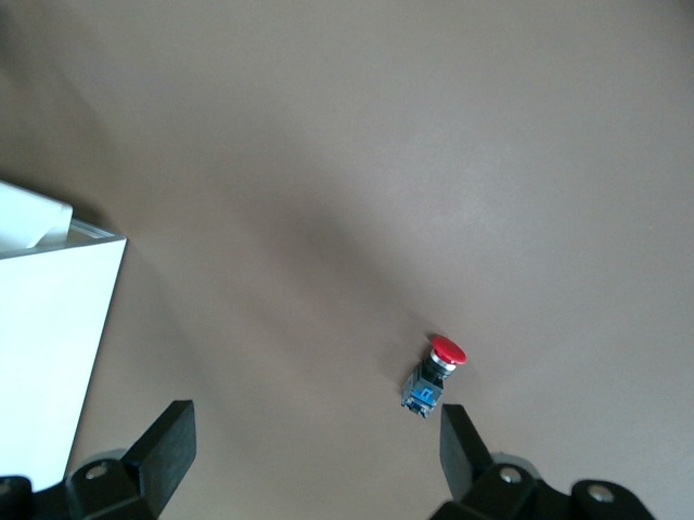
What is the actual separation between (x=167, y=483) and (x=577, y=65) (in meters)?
0.46

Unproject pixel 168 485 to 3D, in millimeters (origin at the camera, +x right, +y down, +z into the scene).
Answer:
(-56, 69, 128)

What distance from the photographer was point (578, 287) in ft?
1.40

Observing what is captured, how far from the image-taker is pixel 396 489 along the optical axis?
19.10 inches

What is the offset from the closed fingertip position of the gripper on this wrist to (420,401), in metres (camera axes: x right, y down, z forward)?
(0.083, 0.083, 0.265)

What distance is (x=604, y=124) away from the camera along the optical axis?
1.313 ft

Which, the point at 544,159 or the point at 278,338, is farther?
the point at 278,338

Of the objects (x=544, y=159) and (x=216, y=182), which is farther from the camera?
(x=216, y=182)

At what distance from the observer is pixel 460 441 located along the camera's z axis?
0.12m

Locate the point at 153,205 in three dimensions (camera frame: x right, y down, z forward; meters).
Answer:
(-0.216, -0.062, 0.460)

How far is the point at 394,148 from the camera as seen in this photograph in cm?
42.4

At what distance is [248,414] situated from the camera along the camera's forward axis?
48.9 centimetres

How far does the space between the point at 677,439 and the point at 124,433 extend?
2.066ft

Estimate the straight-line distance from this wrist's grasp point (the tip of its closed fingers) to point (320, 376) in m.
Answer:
0.32

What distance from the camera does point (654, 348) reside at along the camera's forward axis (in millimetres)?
429

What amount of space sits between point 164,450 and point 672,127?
0.49m

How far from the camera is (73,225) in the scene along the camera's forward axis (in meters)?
0.45

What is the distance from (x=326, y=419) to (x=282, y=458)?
7.6cm

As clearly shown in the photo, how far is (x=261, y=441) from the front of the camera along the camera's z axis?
0.49m

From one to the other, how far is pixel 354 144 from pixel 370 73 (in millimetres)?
71

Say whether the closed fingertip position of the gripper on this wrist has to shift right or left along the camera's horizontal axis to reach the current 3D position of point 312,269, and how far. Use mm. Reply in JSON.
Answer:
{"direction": "left", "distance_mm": 29}

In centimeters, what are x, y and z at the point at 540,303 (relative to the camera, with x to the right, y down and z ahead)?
(19.8, 4.4, 43.4)

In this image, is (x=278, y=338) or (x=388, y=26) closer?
(x=388, y=26)

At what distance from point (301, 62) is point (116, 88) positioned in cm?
20.3

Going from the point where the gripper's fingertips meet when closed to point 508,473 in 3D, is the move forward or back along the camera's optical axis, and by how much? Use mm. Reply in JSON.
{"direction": "back", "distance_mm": 60}
